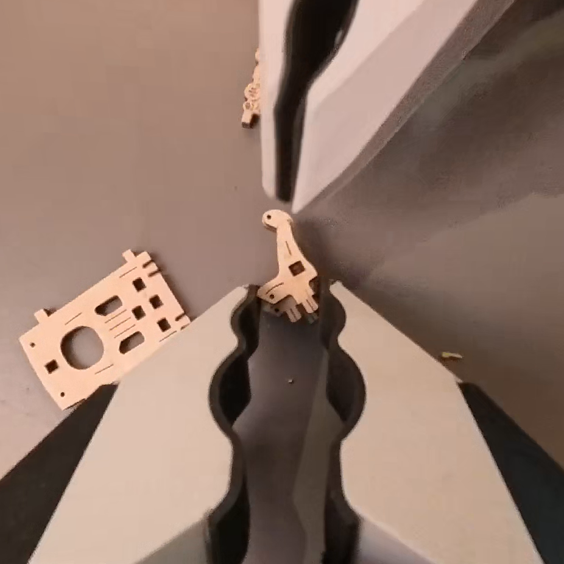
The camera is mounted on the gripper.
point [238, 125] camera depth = 164 mm
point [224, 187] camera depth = 161 mm
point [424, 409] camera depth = 85 mm
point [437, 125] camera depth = 162 mm
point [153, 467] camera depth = 74 mm
